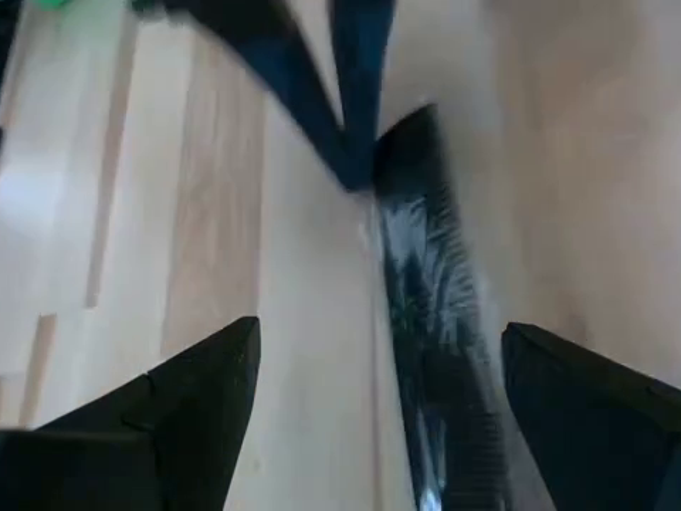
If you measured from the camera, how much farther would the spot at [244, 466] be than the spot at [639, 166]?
2.9 cm
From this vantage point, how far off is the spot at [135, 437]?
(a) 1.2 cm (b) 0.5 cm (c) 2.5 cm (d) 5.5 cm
d
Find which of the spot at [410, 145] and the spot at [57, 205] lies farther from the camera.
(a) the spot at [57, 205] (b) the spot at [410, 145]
a
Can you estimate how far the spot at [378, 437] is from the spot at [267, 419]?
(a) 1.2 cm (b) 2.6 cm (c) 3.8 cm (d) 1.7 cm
c
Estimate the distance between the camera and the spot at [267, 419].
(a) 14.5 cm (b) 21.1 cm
a
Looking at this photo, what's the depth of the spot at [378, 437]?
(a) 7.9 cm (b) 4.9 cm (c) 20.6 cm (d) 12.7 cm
d
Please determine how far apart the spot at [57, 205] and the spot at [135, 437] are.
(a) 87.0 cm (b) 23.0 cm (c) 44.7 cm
b
